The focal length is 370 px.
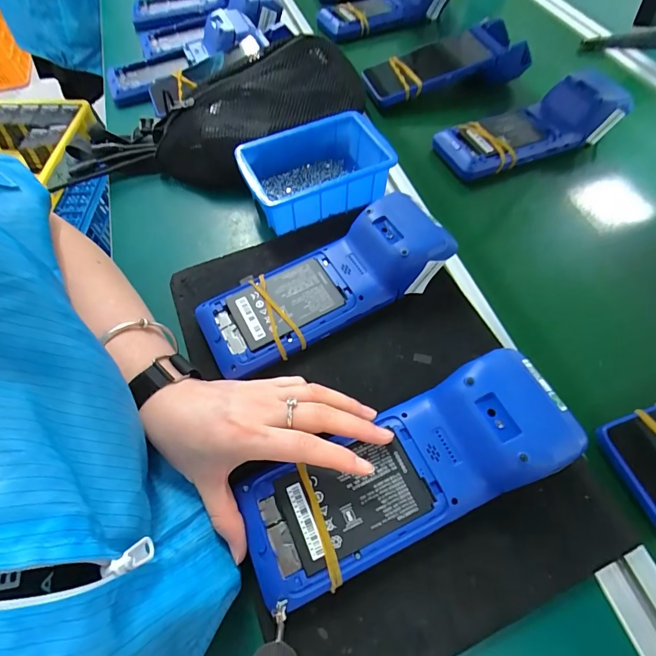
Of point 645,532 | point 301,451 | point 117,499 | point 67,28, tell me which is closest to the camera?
point 117,499

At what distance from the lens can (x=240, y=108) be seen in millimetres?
389

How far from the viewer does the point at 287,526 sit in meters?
0.239

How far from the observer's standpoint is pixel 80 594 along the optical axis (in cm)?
13.5

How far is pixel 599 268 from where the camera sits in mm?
913

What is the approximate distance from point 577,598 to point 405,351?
19.4 centimetres

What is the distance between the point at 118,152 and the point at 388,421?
16.77 inches

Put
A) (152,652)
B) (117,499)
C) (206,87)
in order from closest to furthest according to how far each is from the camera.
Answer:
(152,652)
(117,499)
(206,87)

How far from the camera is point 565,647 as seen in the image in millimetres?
232

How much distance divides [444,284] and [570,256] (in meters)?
0.759

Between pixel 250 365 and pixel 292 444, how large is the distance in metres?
0.090

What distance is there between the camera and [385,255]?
316mm

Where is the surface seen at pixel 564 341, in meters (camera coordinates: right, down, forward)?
(0.658, 0.036, 1.040)

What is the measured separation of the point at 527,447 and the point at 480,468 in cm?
3.3

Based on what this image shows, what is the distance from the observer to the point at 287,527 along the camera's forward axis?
238mm

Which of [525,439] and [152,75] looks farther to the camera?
[152,75]

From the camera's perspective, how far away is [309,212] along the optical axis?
14.76 inches

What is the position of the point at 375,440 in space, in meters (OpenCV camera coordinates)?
(0.032, 0.075, 0.248)

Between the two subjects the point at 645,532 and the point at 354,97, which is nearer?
the point at 645,532

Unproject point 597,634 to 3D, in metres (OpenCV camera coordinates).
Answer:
(0.168, 0.191, 0.235)

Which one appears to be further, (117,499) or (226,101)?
(226,101)

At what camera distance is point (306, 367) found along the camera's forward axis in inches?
12.20

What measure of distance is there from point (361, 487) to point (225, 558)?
0.318 feet
